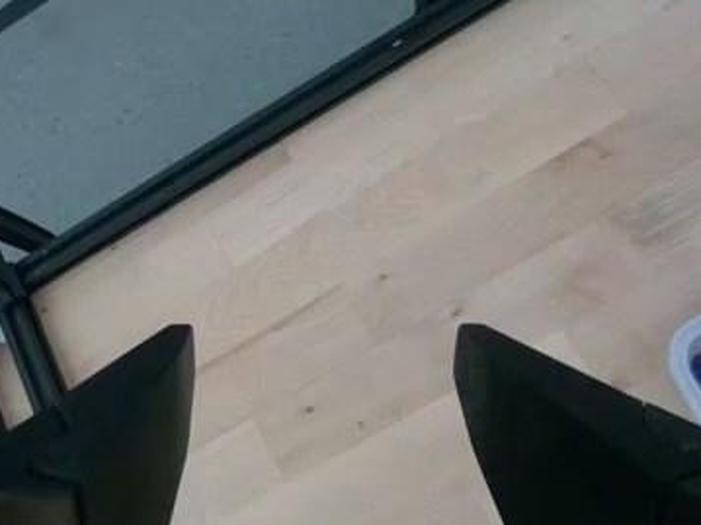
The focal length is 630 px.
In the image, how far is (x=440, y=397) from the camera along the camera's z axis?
1.323 ft

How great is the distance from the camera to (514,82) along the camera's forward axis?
0.440m

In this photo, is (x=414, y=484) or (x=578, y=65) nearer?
(x=414, y=484)

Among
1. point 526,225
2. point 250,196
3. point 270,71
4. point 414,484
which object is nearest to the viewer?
point 414,484

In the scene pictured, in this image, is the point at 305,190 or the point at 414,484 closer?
the point at 414,484

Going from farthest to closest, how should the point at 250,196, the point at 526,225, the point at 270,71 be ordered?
the point at 270,71
the point at 250,196
the point at 526,225

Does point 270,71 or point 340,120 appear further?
point 270,71

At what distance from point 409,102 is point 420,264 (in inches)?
4.56

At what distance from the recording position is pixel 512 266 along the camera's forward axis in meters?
0.416

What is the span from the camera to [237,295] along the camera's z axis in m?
0.433

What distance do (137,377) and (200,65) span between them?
4.827ft

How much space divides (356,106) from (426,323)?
0.527 ft

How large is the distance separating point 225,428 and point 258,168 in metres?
0.182

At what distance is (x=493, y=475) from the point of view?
0.096 meters

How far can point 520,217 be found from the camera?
16.60 inches

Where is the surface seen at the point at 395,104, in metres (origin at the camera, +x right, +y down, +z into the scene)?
(0.030, -0.111, 0.448)

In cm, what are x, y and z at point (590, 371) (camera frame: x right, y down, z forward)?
(14.1, 6.5, 39.7)

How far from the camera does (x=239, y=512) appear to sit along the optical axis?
40.2cm

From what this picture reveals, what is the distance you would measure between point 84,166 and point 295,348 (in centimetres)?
118.9

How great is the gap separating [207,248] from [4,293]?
0.148 meters

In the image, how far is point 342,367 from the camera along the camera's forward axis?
1.360 ft

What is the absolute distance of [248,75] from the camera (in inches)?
55.60

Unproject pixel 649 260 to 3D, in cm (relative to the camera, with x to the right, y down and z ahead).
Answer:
(17.9, -0.2, 40.7)
